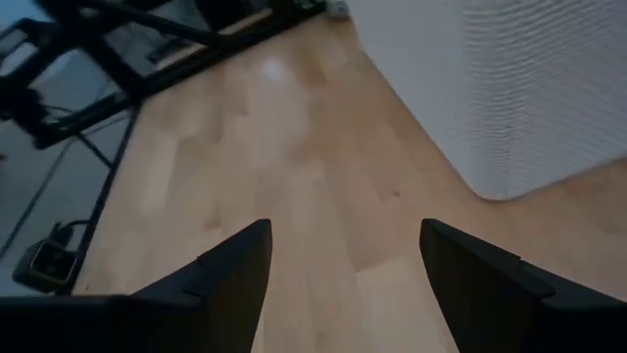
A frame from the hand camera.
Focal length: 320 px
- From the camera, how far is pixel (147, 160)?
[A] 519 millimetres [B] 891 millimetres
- A
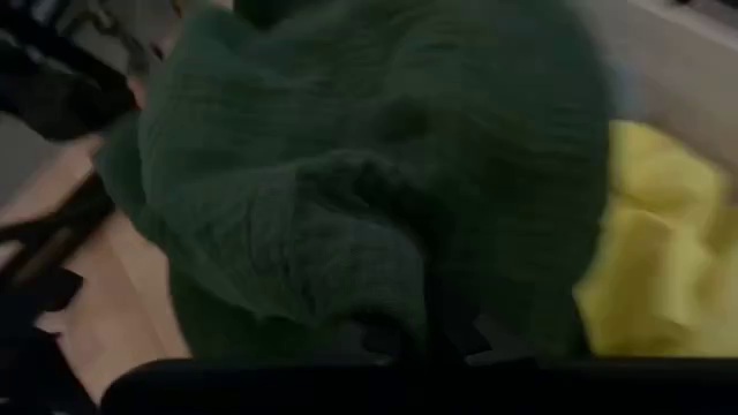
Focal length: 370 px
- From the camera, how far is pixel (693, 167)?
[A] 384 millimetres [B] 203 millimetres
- B
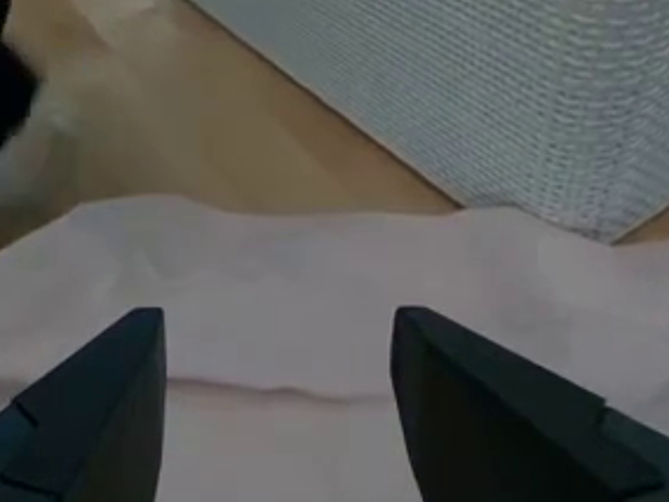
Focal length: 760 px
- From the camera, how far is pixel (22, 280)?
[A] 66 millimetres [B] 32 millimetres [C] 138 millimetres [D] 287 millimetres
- D
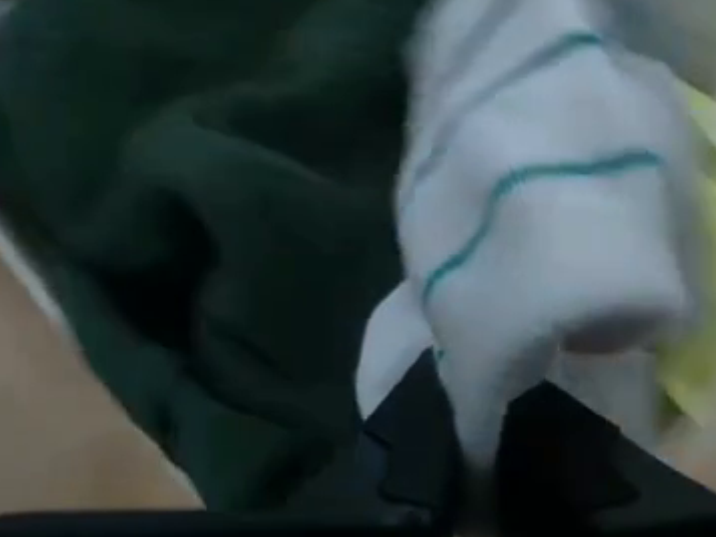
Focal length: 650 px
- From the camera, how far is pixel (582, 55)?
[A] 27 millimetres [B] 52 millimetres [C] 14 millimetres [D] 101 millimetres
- D
